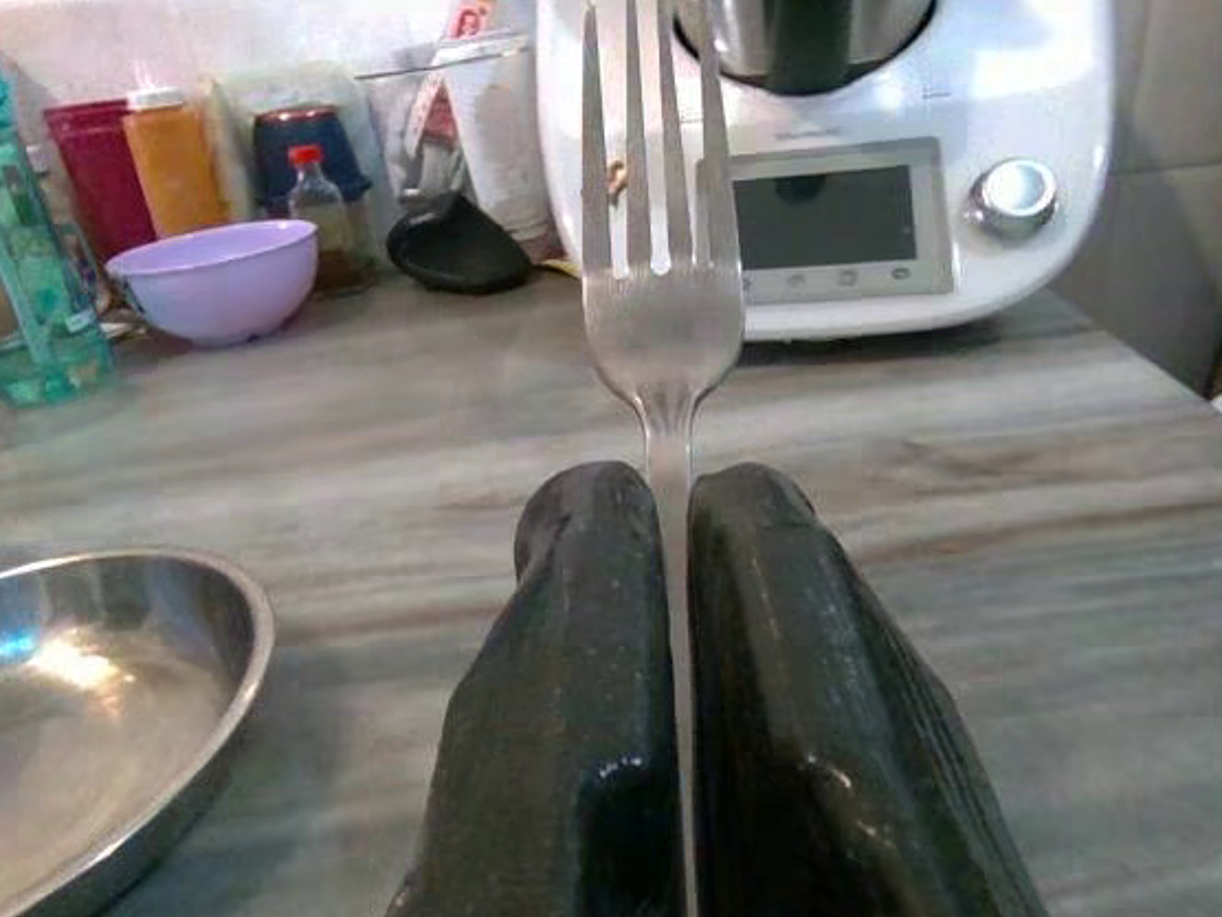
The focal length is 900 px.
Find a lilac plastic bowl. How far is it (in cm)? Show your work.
Location: (220, 284)
Edge pixels: (138, 305), (315, 264)
Apparent span = sqrt((315 - 138)**2 + (305 - 264)**2) = 182 px
Actual span ~ 11.5 cm
Distance = focal length * actual span / apparent span = 900 * 11.5 / 182 = 56.9 cm
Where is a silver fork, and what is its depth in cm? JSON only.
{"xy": [660, 328], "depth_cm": 12.6}
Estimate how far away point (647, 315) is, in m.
0.13
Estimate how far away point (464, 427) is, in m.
0.42
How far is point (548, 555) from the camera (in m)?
0.08
